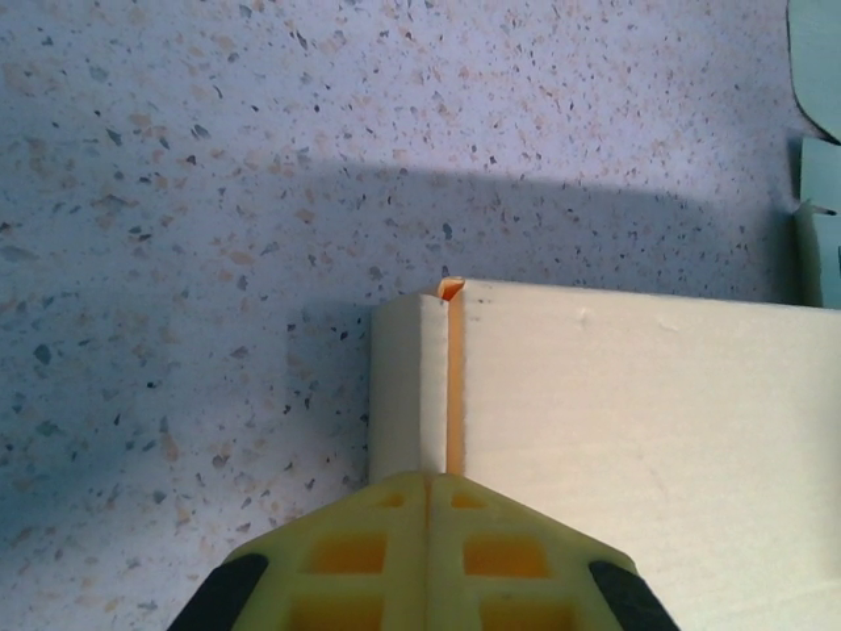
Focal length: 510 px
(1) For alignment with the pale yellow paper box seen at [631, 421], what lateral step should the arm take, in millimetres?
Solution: Right: 47 millimetres
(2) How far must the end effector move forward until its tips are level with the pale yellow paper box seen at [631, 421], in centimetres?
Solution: 2.7 centimetres
